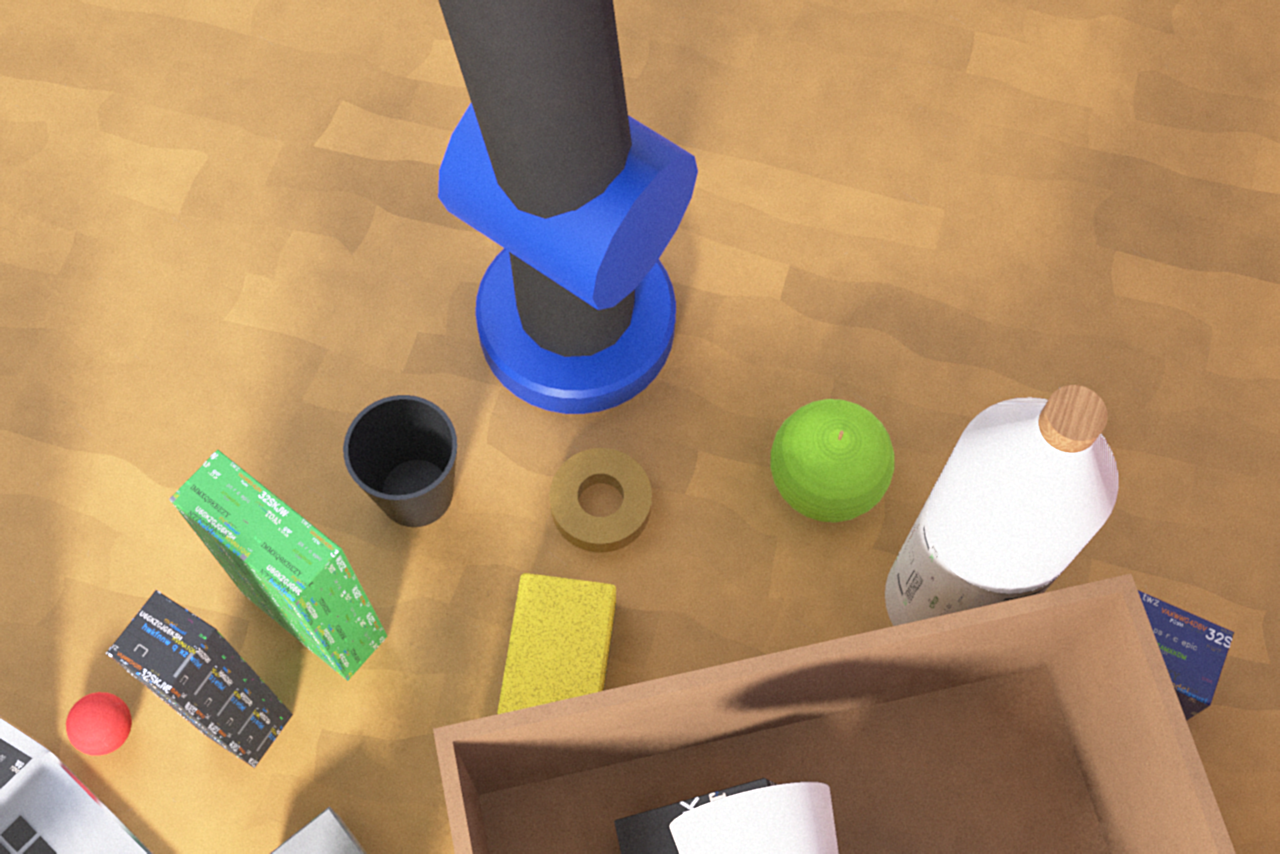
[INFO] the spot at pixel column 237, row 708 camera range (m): 0.889
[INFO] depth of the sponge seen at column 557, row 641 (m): 0.973
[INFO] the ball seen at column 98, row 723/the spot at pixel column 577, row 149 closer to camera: spot at pixel column 577, row 149
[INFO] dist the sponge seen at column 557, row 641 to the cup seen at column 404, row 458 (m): 0.178
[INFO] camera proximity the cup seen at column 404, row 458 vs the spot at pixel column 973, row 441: spot at pixel column 973, row 441
